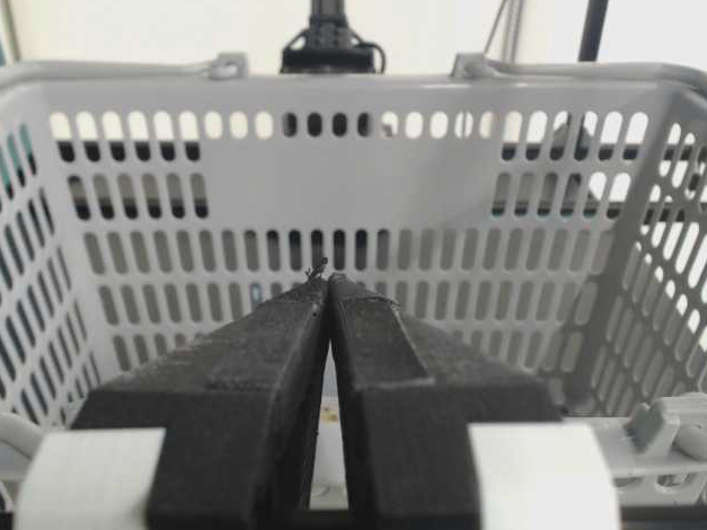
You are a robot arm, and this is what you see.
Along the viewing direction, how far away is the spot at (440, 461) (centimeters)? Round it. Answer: 7
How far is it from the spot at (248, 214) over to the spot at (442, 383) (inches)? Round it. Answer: 14
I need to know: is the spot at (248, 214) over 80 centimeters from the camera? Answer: No.
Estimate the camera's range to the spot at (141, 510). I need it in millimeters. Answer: 68
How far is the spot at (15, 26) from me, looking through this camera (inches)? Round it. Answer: 41
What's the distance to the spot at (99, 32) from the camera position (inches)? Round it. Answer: 42
